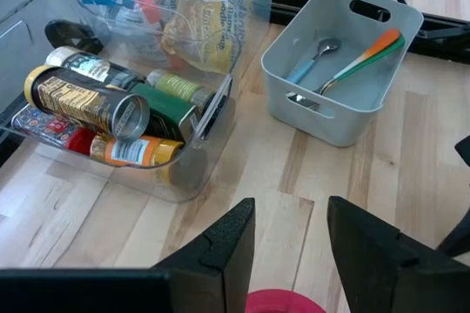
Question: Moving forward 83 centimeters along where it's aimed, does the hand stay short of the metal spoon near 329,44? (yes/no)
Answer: no

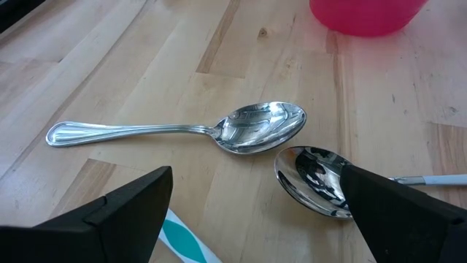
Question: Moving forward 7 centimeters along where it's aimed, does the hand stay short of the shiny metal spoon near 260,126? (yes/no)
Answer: no

